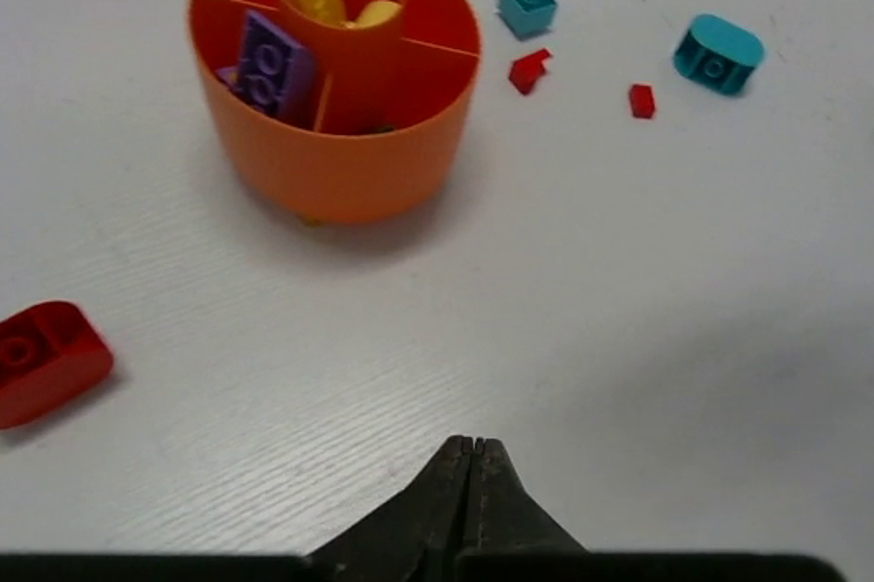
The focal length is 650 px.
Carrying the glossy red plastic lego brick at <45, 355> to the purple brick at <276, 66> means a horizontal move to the right in the frame.
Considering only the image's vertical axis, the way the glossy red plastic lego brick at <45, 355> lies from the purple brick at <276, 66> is down.
